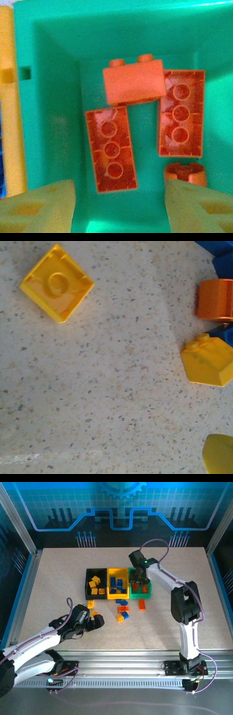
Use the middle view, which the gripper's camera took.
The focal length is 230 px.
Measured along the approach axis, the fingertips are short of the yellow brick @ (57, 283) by 7 centimeters.
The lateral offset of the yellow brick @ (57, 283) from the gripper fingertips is 2 centimeters to the left.
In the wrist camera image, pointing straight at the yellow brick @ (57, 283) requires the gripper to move up.
